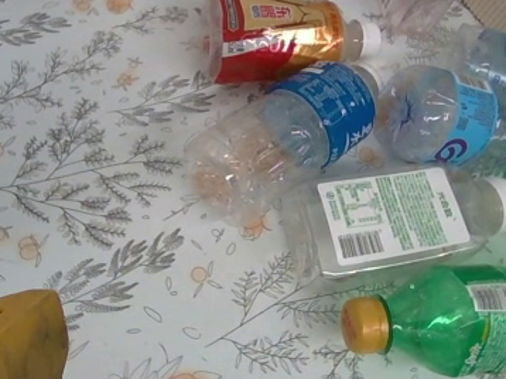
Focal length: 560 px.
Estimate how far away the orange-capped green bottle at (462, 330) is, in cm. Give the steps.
Actual size: about 5.9 cm
Edges: (460, 268), (464, 375)
Apparent size = sqrt((464 - 460)^2 + (375 - 268)^2) = 107 px
Depth = focal length * actual size / apparent size = 560 * 5.9 / 107 = 30.9 cm
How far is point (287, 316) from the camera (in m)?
0.340
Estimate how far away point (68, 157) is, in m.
0.357
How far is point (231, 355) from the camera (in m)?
0.320
